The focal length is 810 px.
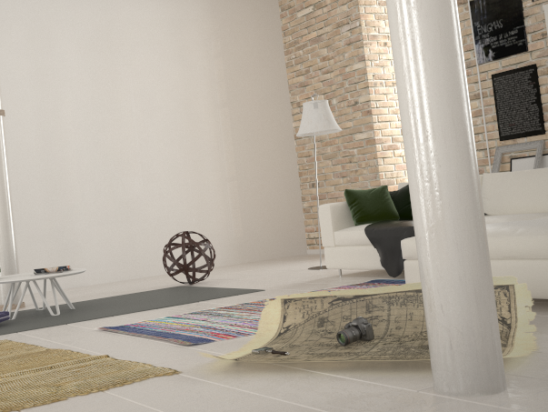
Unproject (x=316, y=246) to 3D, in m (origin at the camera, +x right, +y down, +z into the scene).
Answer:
(0.56, 0.55, 11.17)

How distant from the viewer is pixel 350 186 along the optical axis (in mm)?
10510

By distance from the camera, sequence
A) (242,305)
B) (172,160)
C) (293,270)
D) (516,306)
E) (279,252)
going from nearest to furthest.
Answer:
(516,306) < (242,305) < (293,270) < (172,160) < (279,252)

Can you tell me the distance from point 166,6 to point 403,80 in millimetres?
7825

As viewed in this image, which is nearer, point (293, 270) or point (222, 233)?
point (293, 270)

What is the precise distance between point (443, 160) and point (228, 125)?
7.94 m

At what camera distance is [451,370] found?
2.94m

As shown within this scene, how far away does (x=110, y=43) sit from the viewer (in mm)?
9791

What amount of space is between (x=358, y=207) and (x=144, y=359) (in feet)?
12.4

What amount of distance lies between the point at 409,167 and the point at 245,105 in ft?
26.3

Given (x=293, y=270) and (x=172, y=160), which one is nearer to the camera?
(x=293, y=270)

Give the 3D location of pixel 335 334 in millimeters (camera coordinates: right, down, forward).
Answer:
(310, 661, 4326)

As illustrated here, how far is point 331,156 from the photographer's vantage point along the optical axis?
10746mm

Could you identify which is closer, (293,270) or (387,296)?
(387,296)

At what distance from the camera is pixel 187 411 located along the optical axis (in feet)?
9.80

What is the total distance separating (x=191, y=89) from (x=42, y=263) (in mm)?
3002

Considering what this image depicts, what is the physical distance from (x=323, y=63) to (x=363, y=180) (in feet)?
5.39

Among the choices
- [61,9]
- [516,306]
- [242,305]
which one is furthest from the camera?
[61,9]

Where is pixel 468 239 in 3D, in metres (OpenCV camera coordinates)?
(0.65, 0.11, 2.92)

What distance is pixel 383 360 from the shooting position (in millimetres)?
3389

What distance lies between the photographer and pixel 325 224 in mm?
7621

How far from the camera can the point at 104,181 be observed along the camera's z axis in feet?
31.6

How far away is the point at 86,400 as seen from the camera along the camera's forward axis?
3.29m
